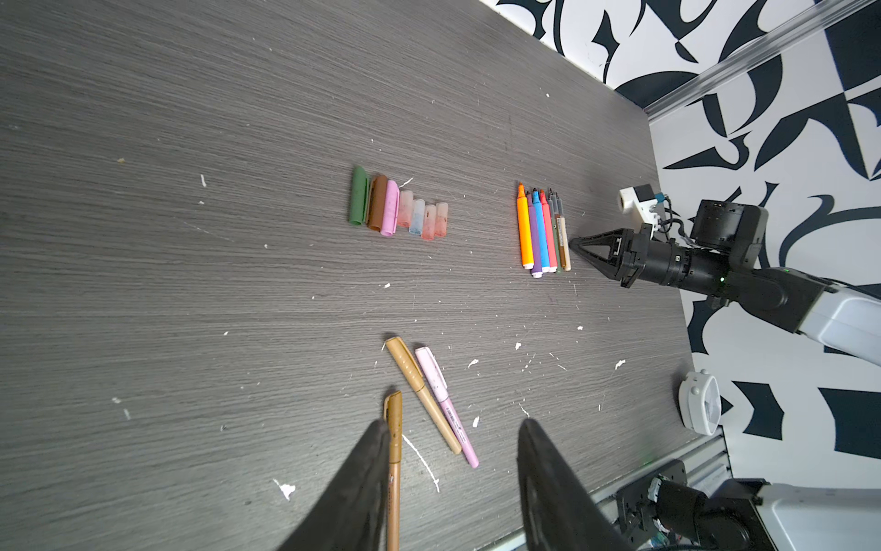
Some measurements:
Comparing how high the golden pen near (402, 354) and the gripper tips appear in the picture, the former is higher.
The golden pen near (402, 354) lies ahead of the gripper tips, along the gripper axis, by 0.178 metres.
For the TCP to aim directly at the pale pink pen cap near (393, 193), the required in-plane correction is 0.060 metres to the left and 0.000 metres up.
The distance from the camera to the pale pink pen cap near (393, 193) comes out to 0.337 metres.
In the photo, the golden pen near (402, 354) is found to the left of the gripper.
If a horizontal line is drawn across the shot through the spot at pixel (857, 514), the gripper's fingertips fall above it.
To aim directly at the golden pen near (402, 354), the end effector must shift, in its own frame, down.
